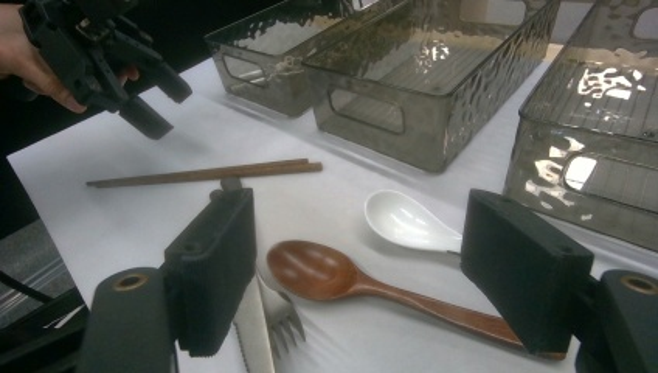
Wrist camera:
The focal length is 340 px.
Depth reading at the point at (618, 42)?
A. 22.0 inches
B. 14.0 inches
-> B
How far is the wooden spoon at (326, 272) located from the point at (329, 213)?
A. 2.8 inches
B. 2.0 inches
-> A
What's farther from the viewpoint: the point at (219, 288) or the wooden spoon at (326, 272)?
A. the wooden spoon at (326, 272)
B. the point at (219, 288)
-> A
How far do you reckon the point at (287, 67) is from the white spoon at (404, 223)?
A. 11.8 inches
B. 8.4 inches
-> B
Give the depth of the white spoon at (404, 223) relative to the camera.
A. 9.7 inches
B. 35.9 inches
C. 18.7 inches
-> A
Give me the depth of the point at (425, 17).
A. 36.9 inches
B. 25.7 inches
C. 17.9 inches
-> C
From the camera's viewpoint, is the point at (357, 227) closer in than the point at (287, 67)?
A. Yes
B. No
-> A
